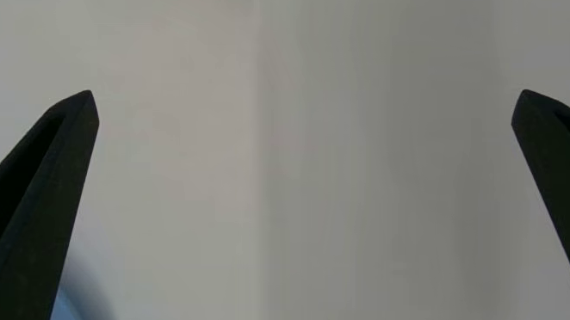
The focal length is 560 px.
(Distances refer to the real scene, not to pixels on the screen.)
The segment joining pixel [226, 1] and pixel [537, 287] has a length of 229 mm.
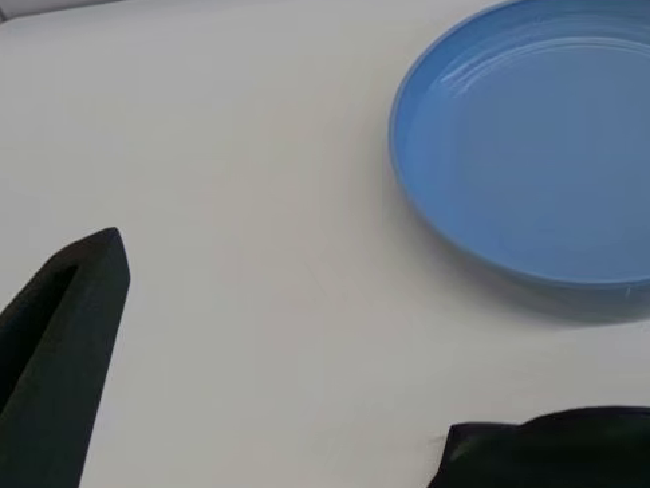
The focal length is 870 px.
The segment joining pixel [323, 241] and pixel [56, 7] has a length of 281 mm.
